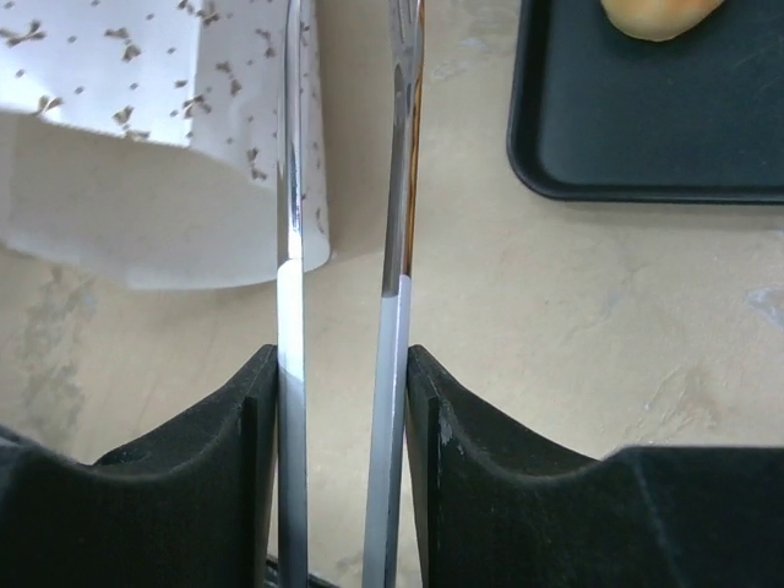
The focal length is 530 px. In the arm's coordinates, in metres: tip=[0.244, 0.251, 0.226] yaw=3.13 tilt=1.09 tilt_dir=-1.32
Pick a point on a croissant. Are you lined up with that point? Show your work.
Croissant: pixel (654, 27)
Spot straight below the gripper: (497, 364)
Gap right in the picture: about 0.101 m
Gap up in the picture: about 0.184 m
Picture right, in the arm's axes = (cos(yaw), sin(yaw)) = (cos(3.13), sin(3.13)) = (-1.000, 0.012)
Picture up, in the arm's axes = (-sin(yaw), cos(yaw)) = (-0.012, -1.000)
Move = gap right * picture right + gap up * picture up = 0.101 * (-1.000, 0.012) + 0.184 * (-0.012, -1.000) = (-0.103, -0.183) m
Target = tip + move = (0.244, 0.251) + (-0.103, -0.183) = (0.141, 0.068) m
Distance to move = sqrt((-0.103)^2 + (-0.183)^2) = 0.210 m
Lined up (within 0.02 m)? 0.210 >= 0.02, so no
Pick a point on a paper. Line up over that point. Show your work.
Paper: pixel (77, 113)
Spot straight below the gripper: (497, 364)
Gap right in the picture: about -0.131 m
Gap up in the picture: about 0.107 m
Picture right, in the arm's axes = (cos(yaw), sin(yaw)) = (cos(3.13), sin(3.13)) = (-1.000, 0.012)
Picture up, in the arm's axes = (-sin(yaw), cos(yaw)) = (-0.012, -1.000)
Move = gap right * picture right + gap up * picture up = -0.131 * (-1.000, 0.012) + 0.107 * (-0.012, -1.000) = (0.130, -0.109) m
Target = tip + move = (0.244, 0.251) + (0.130, -0.109) = (0.374, 0.142) m
Distance to move = sqrt(0.130^2 + (-0.109)^2) = 0.170 m
Already lined up (within 0.02 m)? 0.170 >= 0.02, so no
